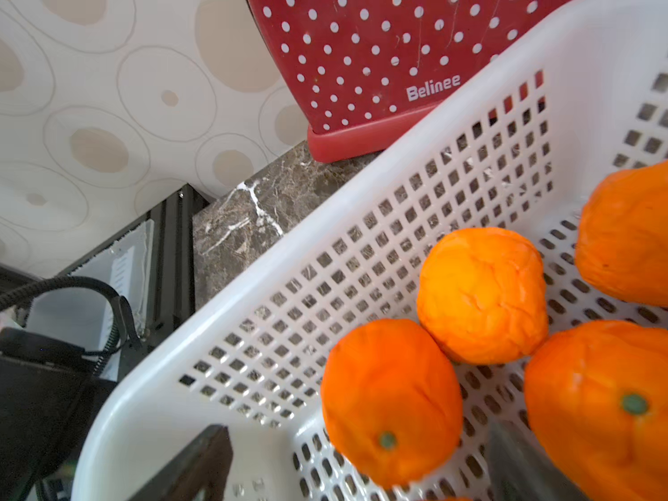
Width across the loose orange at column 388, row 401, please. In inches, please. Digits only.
2.5
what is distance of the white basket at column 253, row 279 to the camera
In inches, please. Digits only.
5.7
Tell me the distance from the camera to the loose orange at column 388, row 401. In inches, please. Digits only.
4.9
